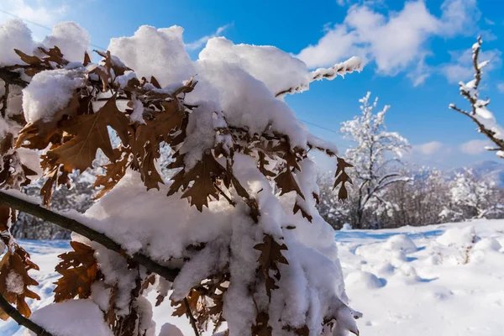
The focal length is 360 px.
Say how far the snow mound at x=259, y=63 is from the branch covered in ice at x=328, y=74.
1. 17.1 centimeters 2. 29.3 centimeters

1. 17.1 centimeters

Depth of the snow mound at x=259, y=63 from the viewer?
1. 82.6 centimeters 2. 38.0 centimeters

1. 82.6 centimeters

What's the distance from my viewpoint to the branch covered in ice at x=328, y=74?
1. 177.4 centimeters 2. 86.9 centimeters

2. 86.9 centimeters

